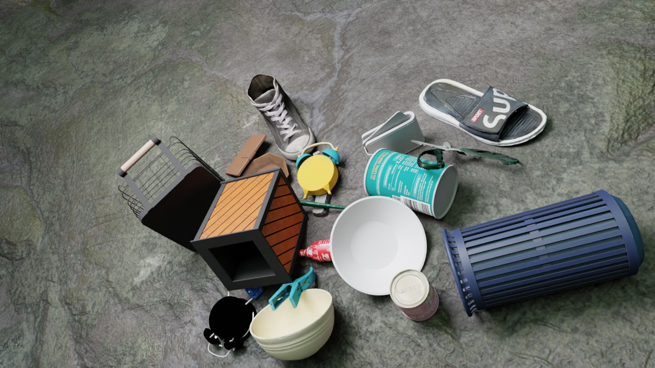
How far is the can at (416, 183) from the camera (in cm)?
87.6
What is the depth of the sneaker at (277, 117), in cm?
110.1
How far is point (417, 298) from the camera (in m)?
0.744
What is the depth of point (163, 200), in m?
0.956
